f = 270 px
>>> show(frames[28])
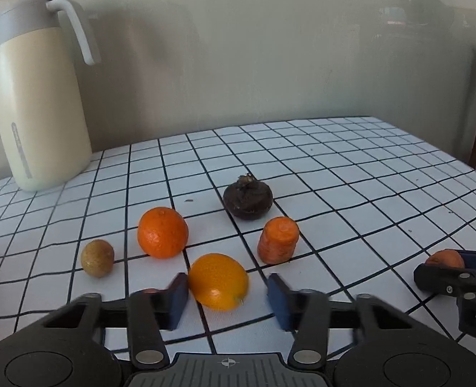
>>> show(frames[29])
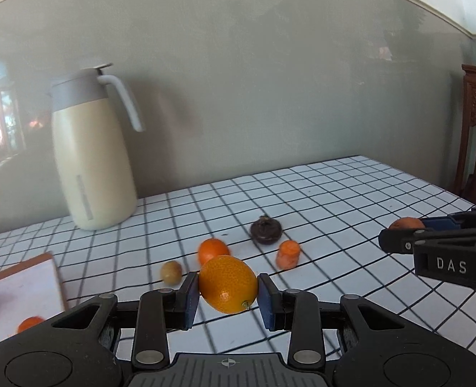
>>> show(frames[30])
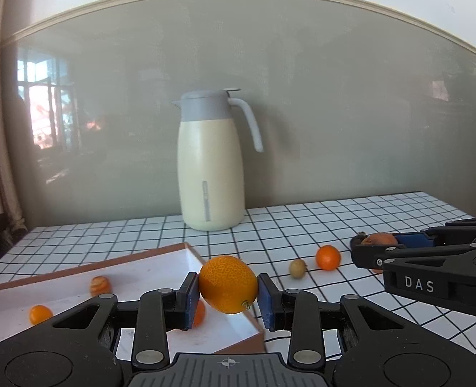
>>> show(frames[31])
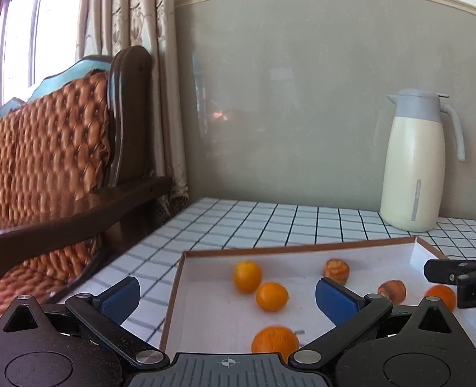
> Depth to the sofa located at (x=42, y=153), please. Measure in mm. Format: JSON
{"value_mm": 610}
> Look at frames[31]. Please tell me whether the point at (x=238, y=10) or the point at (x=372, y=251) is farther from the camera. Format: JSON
{"value": "point at (x=238, y=10)"}
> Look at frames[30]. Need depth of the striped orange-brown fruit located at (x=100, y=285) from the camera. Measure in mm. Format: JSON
{"value_mm": 318}
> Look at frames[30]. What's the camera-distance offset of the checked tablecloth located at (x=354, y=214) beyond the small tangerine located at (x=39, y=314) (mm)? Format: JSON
{"value_mm": 340}
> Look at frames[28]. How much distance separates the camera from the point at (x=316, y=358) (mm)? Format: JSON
{"value_mm": 58}
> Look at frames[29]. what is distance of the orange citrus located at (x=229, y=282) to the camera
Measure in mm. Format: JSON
{"value_mm": 136}
